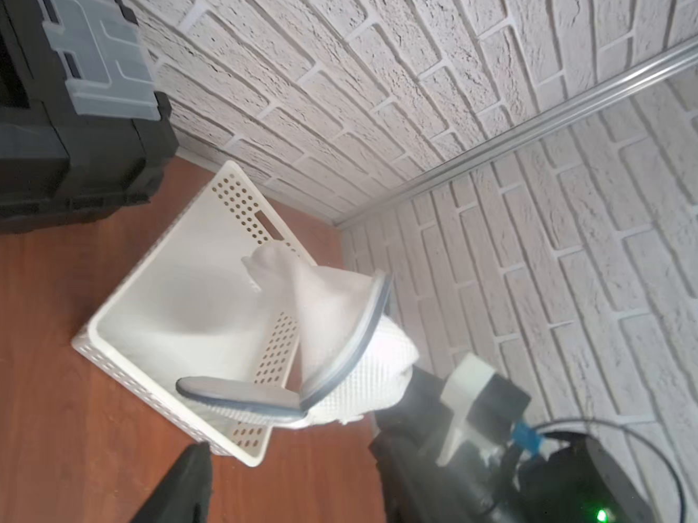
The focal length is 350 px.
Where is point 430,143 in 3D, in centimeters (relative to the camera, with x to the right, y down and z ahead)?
(16.2, -22.8, 75.5)

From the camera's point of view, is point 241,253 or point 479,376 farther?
point 241,253

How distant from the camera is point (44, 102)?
250mm

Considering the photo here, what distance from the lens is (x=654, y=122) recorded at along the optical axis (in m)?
0.670

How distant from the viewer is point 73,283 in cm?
37.4

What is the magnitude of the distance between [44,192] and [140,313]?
18.4 cm

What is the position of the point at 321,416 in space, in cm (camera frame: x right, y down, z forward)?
(-2.3, 10.9, 26.9)

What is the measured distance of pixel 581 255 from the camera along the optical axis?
68.8cm

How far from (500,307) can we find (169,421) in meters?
0.618

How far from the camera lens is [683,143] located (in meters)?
0.644

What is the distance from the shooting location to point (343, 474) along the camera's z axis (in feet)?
2.218

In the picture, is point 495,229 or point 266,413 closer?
point 266,413

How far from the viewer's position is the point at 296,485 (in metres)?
0.572

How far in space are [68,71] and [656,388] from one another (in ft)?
2.764

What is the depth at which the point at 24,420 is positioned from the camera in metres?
0.306

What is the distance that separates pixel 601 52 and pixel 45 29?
757 millimetres

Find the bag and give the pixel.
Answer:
(337, 320)
